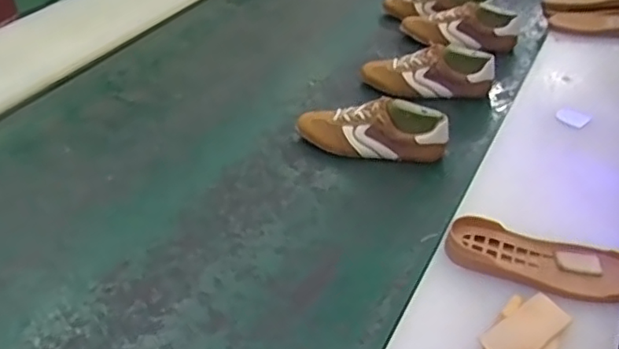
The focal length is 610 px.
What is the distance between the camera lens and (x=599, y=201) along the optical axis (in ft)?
3.752

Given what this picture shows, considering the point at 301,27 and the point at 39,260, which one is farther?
the point at 301,27

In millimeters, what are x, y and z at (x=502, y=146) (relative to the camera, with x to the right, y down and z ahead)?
(414, -59, 1310)

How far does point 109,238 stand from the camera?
943 millimetres

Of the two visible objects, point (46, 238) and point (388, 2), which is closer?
point (46, 238)

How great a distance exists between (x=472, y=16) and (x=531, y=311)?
0.901 metres

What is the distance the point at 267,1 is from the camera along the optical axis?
174.4 cm

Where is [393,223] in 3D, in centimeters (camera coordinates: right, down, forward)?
(13.5, 7.8, 97.7)

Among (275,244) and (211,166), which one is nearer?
(275,244)

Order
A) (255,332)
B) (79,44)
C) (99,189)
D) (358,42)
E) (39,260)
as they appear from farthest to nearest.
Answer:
(358,42), (79,44), (99,189), (39,260), (255,332)

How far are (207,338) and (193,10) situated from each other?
1043 millimetres

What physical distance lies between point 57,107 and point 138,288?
54.3 cm

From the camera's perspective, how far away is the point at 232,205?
3.351 ft

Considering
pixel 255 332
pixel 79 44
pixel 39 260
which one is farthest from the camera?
pixel 79 44

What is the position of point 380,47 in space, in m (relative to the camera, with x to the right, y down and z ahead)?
(0.178, -0.318, 1.545)

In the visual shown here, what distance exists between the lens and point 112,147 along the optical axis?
113.5 cm

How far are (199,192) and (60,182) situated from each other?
23.4 cm

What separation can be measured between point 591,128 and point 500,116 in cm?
17.7

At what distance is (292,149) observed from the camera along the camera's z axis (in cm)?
114.9

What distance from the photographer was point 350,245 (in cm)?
92.6

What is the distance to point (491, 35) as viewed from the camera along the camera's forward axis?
147.6 cm

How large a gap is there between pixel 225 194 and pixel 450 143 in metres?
0.429

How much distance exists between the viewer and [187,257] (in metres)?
0.918
